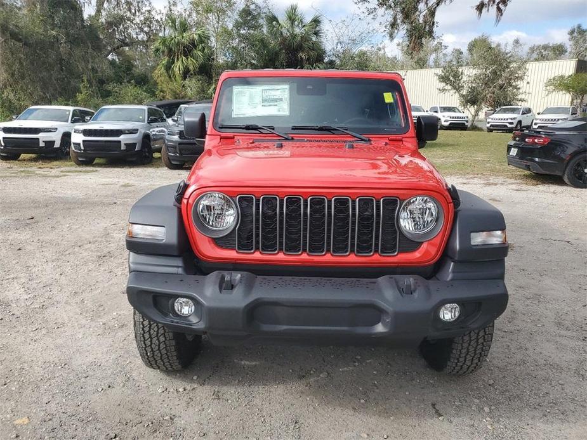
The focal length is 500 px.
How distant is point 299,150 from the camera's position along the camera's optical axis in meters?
3.14

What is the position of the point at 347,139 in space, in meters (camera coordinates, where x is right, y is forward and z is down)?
(0.38, 3.56, -0.58)

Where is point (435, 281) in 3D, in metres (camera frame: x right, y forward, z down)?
(0.71, 2.50, 0.31)

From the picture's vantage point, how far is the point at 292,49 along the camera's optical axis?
22.3 meters

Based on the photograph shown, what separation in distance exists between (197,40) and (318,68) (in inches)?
256

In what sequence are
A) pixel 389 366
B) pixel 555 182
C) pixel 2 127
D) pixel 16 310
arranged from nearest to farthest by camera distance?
pixel 389 366
pixel 16 310
pixel 555 182
pixel 2 127

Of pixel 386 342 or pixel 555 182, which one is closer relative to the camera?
pixel 386 342

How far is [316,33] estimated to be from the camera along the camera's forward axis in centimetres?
2225

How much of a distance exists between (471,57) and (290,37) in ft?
55.5

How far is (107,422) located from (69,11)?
27.7 metres

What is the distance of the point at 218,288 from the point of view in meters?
2.41

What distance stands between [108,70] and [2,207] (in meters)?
23.8

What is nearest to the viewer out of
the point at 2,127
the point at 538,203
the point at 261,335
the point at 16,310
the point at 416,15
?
the point at 261,335

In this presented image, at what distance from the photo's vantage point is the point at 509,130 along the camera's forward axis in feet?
91.9

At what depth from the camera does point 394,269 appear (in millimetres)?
2656

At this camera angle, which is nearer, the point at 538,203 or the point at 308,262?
the point at 308,262

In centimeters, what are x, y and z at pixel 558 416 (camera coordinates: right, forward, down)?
(145, 274, 107)

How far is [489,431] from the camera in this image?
261 cm

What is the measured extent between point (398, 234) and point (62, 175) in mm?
10918

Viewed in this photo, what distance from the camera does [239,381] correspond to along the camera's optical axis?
305 cm

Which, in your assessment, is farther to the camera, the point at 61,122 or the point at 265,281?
the point at 61,122

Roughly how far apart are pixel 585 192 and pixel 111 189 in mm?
9150

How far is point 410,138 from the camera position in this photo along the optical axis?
370 centimetres
